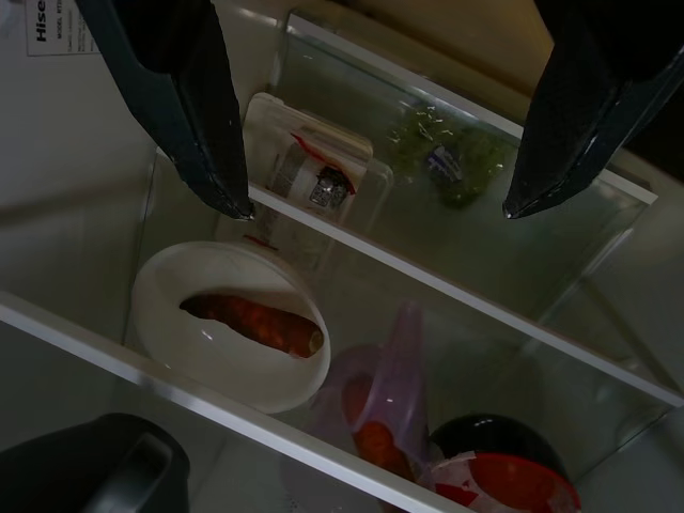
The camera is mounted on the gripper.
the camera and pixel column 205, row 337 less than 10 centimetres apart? no
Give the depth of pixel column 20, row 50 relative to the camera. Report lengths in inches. Roughly 6.9 inches from the viewpoint.
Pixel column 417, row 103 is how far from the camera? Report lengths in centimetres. Close to 47.7 centimetres.
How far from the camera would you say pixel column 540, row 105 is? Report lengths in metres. Somewhere near 0.091 metres.
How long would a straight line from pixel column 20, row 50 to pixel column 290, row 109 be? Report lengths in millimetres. ~259 millimetres
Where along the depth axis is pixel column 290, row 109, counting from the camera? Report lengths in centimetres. I'd say 41.2 centimetres.
